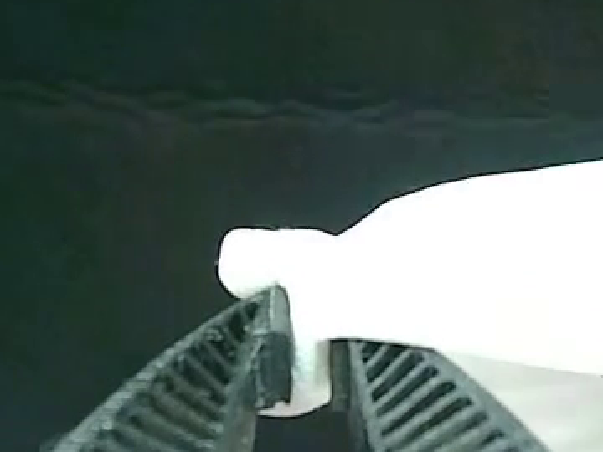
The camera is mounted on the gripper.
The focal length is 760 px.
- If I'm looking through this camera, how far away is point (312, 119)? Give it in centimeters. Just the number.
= 28.4
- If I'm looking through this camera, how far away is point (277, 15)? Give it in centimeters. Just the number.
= 28.4
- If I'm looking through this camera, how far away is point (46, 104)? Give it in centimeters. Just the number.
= 29.4
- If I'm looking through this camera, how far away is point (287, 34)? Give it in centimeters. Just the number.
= 28.4
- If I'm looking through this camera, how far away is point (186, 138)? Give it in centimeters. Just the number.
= 28.8
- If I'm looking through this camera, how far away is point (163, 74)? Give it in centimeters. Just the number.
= 28.7
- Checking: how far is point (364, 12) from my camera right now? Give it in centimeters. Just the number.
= 28.4
